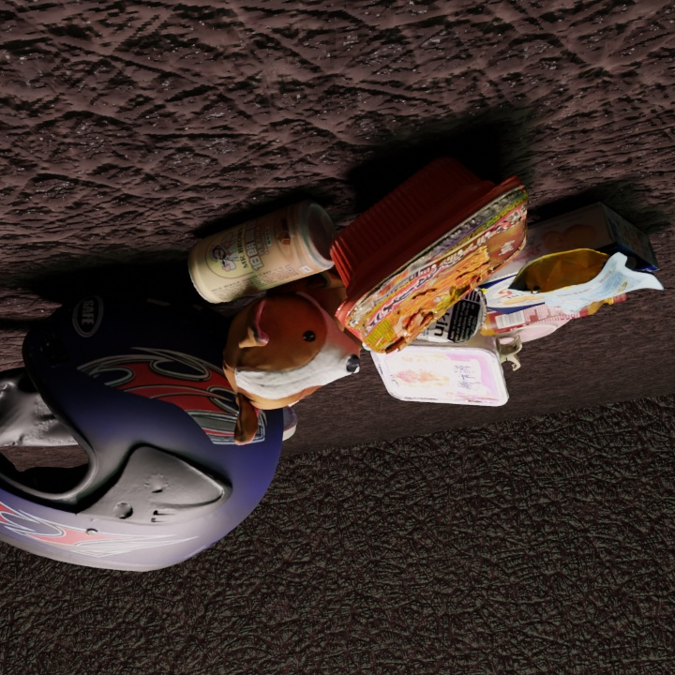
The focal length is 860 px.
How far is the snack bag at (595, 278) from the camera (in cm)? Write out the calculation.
Edges: (510, 285), (663, 289)
Physical span ≈ 15.0 cm
Span in pixels = √((663 - 510)² + (289 - 285)²) = 153 px
Distance from the camera = focal length · physical span / span in pixels = 860 · 15.0 / 153 = 84.3 cm
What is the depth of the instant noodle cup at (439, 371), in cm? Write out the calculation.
Edges: (380, 377), (502, 370)
Physical span ≈ 16.9 cm
Span in pixels = √((502 - 380)² + (377 - 370)²) = 122 px
Distance from the camera = focal length · physical span / span in pixels = 860 · 16.9 / 122 = 119.1 cm
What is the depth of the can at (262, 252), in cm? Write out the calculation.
Edges: (190, 277), (335, 228)
Physical span ≈ 12.6 cm
Span in pixels = √((335 - 190)² + (277 - 228)²) = 153 px
Distance from the camera = focal length · physical span / span in pixels = 860 · 12.6 / 153 = 70.8 cm
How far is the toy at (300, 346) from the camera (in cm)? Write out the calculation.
Edges: (332, 270), (236, 442)
Physical span ≈ 17.5 cm
Span in pixels = √((332 - 236)² + (442 - 270)²) = 197 px
Distance from the camera = focal length · physical span / span in pixels = 860 · 17.5 / 197 = 76.4 cm
